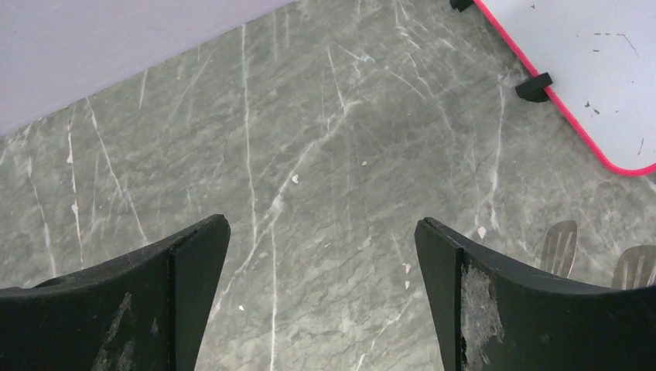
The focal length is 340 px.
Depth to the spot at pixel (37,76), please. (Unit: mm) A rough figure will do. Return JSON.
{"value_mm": 424}

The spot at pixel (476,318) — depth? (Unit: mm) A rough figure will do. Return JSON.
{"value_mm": 86}

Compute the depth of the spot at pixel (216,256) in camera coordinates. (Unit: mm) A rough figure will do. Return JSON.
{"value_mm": 139}

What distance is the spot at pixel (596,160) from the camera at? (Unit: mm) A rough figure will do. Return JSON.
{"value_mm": 320}

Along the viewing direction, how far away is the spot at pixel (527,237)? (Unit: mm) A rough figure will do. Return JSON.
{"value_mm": 306}

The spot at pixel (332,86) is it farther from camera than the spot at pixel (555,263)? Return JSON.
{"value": true}

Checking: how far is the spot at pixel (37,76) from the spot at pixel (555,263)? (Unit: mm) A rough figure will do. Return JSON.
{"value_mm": 624}

